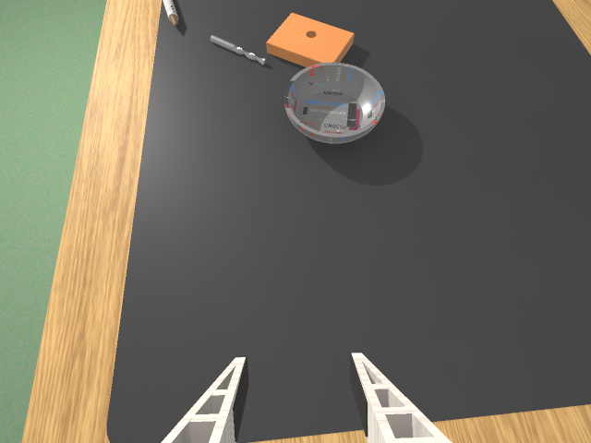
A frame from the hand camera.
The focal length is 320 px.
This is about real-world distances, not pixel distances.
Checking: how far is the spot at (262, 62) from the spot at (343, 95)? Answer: 8 cm.
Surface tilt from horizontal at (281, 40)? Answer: 0 degrees.
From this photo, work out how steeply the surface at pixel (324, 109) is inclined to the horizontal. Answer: 0 degrees.
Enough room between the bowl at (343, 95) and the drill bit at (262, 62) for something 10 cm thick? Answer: No.
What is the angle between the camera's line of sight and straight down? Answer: 25 degrees.
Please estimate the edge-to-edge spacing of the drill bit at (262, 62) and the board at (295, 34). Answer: 1 cm.
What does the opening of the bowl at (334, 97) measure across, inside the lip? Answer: 7 cm.
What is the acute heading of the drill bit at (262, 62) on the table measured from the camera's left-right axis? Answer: 33 degrees.
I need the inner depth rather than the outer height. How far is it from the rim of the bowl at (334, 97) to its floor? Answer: 2 cm.
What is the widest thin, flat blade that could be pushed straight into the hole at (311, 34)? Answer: 1 cm.
